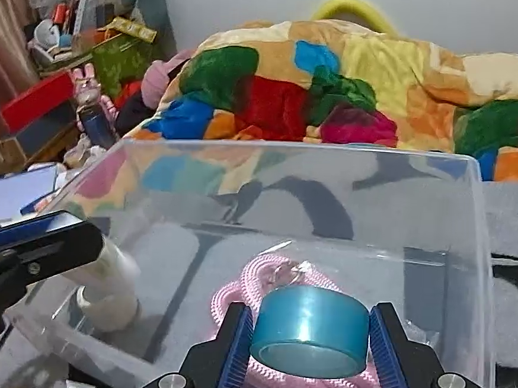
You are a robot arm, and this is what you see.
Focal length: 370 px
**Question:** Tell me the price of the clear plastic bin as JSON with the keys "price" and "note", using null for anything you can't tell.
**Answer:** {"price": null, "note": "The price can't be told from the photo."}

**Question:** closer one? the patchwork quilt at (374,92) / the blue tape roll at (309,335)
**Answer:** blue tape roll

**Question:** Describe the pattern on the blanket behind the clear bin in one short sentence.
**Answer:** It has irregular patches of many bright colours, including red, green, blue, yellow and orange.

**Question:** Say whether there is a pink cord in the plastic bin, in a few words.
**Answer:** Yes, there is a pink cord.

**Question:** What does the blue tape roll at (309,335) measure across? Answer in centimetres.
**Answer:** 3.5

